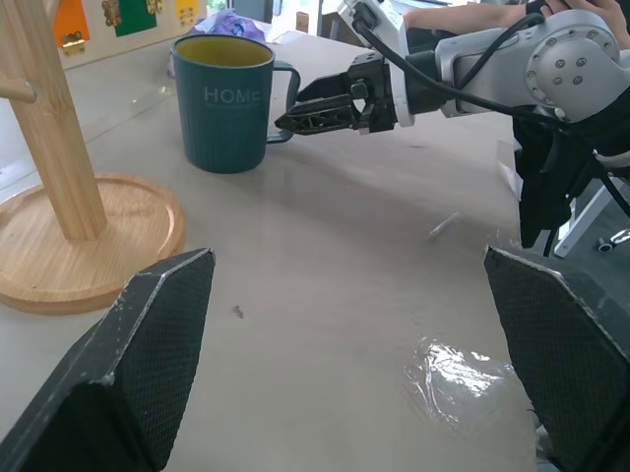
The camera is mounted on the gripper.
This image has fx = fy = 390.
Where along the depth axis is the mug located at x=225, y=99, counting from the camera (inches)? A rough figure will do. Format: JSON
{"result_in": 11}
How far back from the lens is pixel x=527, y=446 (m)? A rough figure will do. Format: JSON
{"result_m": 0.19}
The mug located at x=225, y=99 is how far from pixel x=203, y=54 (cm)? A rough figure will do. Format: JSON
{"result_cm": 6}
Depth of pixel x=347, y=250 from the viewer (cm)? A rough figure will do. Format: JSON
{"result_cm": 28}
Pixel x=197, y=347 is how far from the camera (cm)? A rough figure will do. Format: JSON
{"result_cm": 9}
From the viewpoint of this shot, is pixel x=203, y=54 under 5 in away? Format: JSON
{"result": false}
